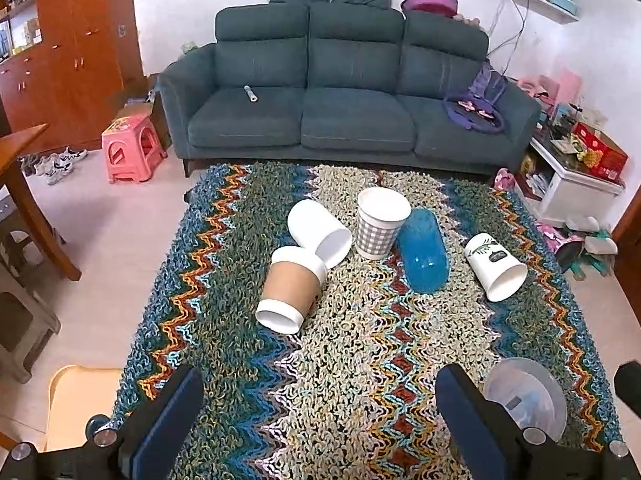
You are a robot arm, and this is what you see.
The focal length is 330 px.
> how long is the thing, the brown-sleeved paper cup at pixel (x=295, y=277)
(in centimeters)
10.1
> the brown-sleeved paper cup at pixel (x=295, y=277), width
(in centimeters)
5.8
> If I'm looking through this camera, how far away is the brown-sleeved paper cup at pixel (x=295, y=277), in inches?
14.4
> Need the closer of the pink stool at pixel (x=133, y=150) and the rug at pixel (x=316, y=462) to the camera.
rug
